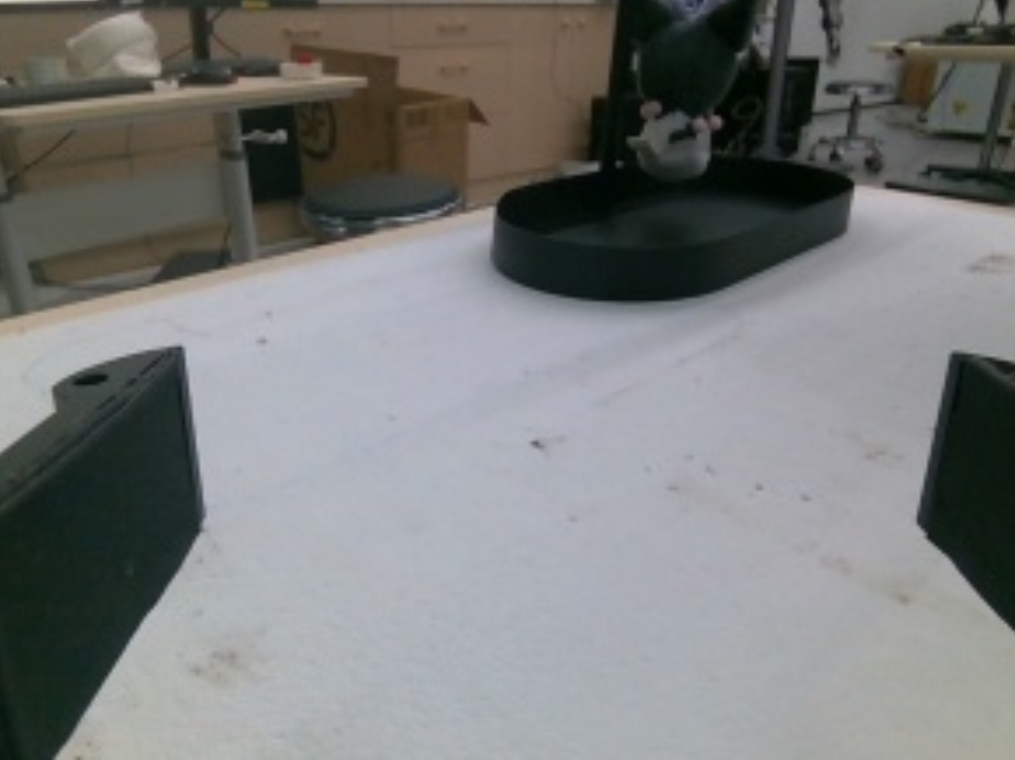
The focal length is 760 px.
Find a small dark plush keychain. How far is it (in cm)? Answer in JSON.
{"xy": [691, 26], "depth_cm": 48.5}
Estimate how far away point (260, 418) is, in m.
0.290
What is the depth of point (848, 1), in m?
3.766
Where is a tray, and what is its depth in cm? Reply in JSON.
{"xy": [649, 253], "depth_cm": 38.8}
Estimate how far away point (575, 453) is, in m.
0.265
